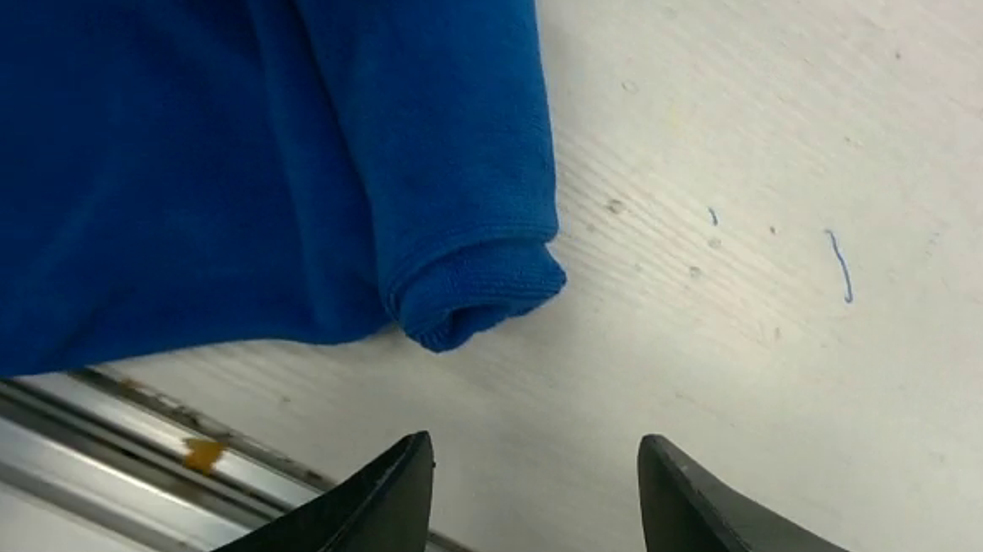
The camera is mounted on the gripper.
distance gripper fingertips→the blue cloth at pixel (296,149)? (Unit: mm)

About 101 mm.

